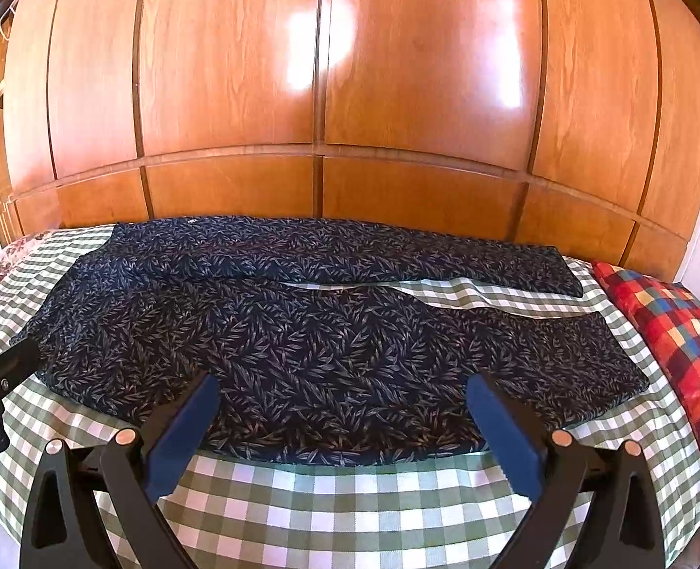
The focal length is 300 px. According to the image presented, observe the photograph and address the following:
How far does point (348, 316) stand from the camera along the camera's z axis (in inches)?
11.99

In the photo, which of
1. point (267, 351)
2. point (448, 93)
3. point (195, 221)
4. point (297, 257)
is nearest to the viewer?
point (267, 351)

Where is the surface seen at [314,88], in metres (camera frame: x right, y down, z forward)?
(-0.058, -0.340, 0.439)

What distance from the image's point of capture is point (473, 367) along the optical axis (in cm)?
27.2

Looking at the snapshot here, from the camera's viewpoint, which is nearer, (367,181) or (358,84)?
(358,84)

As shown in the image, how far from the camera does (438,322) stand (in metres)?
0.321

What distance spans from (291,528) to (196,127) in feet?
2.059

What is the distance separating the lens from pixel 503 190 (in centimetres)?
51.4

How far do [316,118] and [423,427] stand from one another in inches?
19.44

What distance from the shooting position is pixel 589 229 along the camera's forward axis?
1.728ft

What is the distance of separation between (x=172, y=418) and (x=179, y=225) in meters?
0.513

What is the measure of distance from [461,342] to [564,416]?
0.137m

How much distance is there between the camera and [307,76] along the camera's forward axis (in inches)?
16.80

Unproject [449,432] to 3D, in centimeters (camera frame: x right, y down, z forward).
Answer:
(7.9, 11.4, 20.5)

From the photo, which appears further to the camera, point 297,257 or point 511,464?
point 297,257

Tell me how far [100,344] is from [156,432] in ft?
0.938

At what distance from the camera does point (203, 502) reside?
0.490 feet

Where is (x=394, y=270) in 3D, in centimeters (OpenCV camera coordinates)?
(5.7, -1.8, 38.3)

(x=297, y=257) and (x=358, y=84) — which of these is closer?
(x=297, y=257)

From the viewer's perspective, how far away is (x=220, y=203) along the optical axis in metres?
0.563

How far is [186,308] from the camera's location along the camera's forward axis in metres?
0.311

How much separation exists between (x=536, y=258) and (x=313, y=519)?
526 mm

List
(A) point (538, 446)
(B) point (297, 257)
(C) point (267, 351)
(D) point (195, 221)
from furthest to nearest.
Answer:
(D) point (195, 221), (B) point (297, 257), (C) point (267, 351), (A) point (538, 446)
